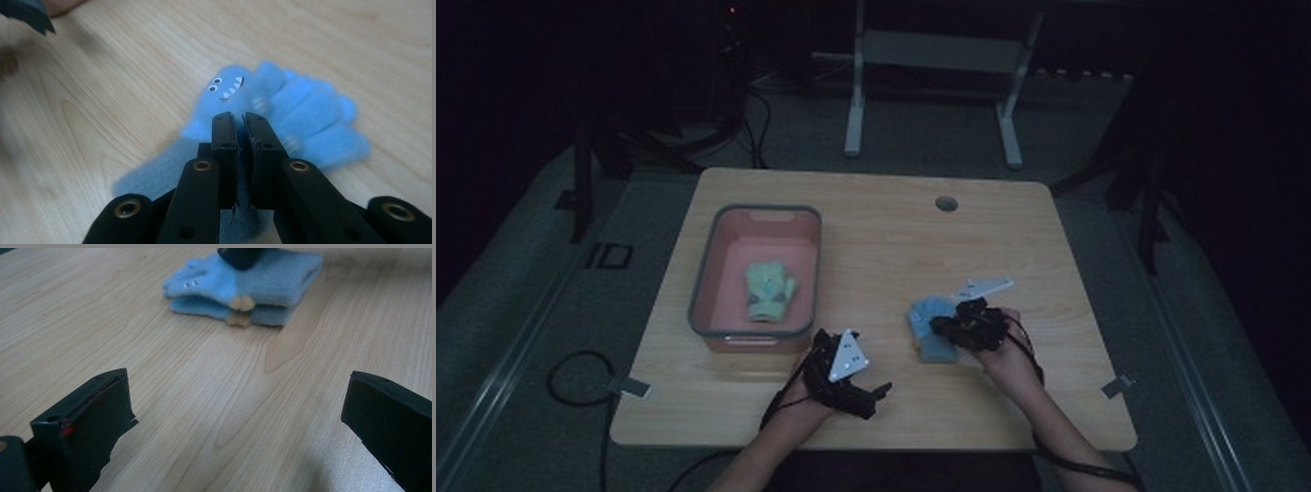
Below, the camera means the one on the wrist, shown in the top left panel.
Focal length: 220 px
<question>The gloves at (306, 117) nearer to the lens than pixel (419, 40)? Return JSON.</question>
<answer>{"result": true}</answer>
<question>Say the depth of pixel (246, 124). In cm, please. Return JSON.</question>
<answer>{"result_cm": 9.6}</answer>
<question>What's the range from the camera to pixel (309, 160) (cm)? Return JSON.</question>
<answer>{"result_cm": 10.3}</answer>
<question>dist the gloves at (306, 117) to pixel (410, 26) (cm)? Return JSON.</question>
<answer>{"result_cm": 14.0}</answer>
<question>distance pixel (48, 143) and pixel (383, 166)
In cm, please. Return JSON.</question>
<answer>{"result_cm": 21.4}</answer>
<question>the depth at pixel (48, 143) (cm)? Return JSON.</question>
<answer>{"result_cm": 15.1}</answer>
